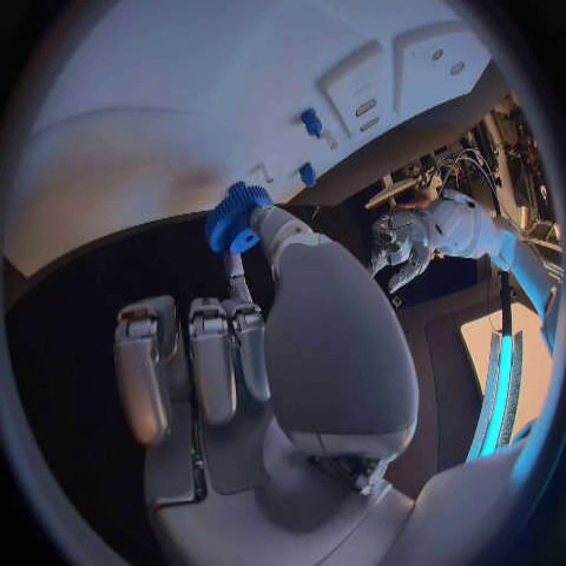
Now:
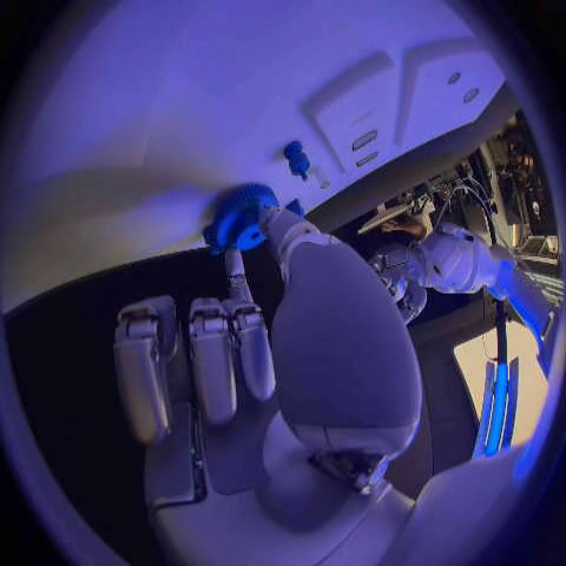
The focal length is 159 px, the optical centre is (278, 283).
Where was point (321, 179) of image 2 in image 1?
[331, 141]
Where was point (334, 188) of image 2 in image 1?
[342, 151]
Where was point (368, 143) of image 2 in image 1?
[369, 110]
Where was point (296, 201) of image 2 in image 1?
[308, 164]
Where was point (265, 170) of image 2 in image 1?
[286, 132]
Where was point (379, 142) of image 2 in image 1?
[378, 109]
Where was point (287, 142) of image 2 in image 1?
[303, 109]
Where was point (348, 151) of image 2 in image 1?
[352, 117]
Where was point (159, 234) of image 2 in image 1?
[194, 188]
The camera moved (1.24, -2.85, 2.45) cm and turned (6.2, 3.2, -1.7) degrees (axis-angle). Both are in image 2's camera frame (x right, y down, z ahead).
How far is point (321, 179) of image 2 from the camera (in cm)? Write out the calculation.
Match in image 1: (331, 141)
Lens distortion: too large to triangulate
Estimated depth ≈ 13.1 cm
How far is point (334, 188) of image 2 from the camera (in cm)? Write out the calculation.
Match in image 1: (342, 151)
Lens distortion: too large to triangulate
Estimated depth ≈ 19.4 cm
